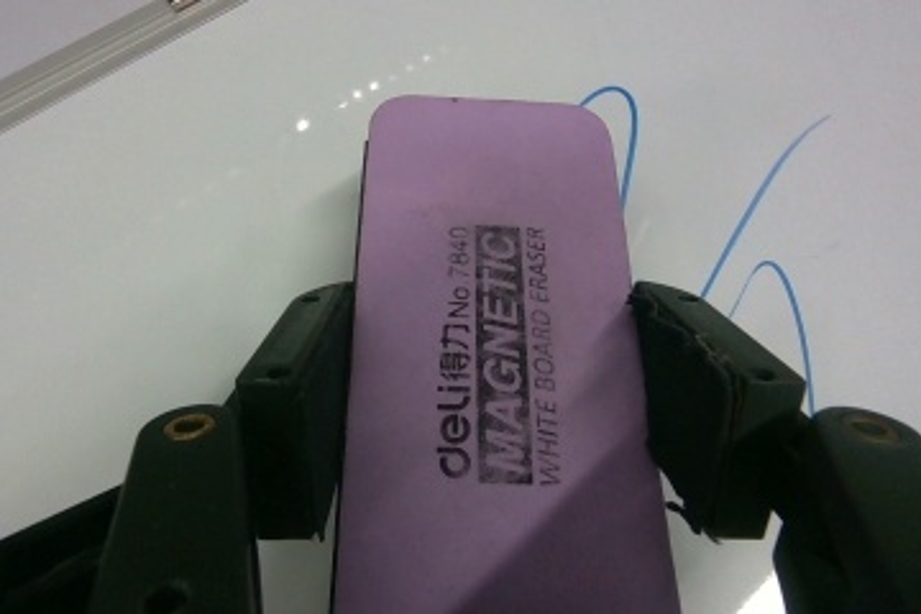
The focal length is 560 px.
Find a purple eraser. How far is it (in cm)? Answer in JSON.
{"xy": [502, 518], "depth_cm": 7.6}
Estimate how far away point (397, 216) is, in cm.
9.5
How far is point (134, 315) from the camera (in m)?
0.132
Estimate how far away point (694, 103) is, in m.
0.155
